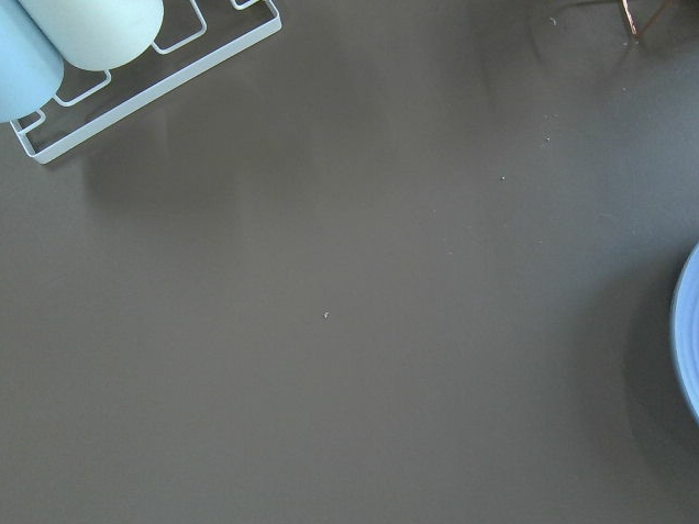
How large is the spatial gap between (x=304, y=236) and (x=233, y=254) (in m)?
0.055

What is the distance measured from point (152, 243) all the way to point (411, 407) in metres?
0.227

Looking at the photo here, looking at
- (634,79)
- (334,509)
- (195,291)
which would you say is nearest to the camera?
(334,509)

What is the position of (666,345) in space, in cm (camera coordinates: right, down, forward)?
(22.7, 6.0, 36.5)

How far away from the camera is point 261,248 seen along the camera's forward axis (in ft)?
1.263

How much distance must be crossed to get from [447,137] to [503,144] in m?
0.044

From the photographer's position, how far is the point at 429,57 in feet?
1.368

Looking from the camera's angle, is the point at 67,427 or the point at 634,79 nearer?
the point at 67,427

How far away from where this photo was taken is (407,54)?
418 mm

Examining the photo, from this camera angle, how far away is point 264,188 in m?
0.395

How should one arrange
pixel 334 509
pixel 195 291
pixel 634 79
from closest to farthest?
pixel 334 509 < pixel 195 291 < pixel 634 79

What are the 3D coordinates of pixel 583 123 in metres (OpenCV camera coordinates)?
(0.184, -0.109, 0.403)

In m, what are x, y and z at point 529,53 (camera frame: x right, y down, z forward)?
(0.146, -0.170, 0.417)

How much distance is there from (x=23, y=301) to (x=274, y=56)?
271 mm

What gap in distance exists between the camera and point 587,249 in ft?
1.250

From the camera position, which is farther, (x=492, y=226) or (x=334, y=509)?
(x=492, y=226)

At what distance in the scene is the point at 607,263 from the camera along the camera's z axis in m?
0.379

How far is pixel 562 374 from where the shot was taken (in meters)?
0.362

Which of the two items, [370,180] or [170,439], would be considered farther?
[370,180]

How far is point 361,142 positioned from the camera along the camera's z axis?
1.319 feet

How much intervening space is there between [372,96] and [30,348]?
32.1cm

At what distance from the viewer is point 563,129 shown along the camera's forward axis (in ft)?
1.319

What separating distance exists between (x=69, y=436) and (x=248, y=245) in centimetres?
18.4
